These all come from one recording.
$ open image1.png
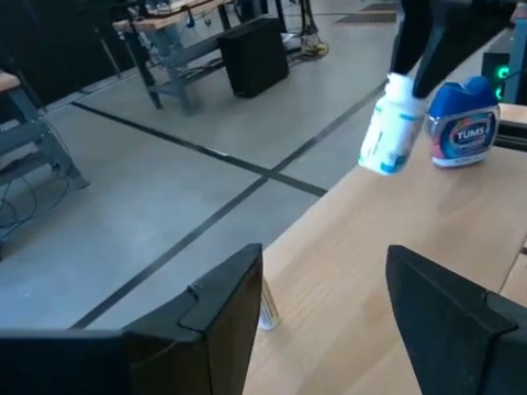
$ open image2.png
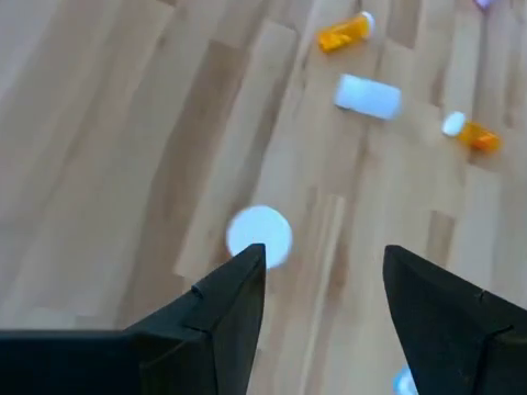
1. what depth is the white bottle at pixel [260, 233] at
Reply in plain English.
That's 0.25 meters.
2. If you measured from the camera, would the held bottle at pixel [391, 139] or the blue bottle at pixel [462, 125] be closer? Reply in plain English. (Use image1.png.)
Should be the held bottle.
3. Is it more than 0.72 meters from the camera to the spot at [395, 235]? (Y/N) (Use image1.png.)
N
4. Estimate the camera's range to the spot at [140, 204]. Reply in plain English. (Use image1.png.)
Roughly 2.43 meters from the viewpoint.
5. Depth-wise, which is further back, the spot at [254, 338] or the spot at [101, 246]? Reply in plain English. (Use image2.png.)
The spot at [101, 246], by depth.
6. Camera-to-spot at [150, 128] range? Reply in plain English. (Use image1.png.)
The camera is 3.55 meters from the spot at [150, 128].
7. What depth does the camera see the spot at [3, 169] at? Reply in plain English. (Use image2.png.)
Maybe 0.30 meters.
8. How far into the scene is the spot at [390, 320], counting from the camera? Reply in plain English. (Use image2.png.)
Estimated at 0.32 meters.
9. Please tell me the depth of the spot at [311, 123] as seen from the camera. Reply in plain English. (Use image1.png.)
2.82 meters or so.
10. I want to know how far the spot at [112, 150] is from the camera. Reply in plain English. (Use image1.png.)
Around 3.28 meters.
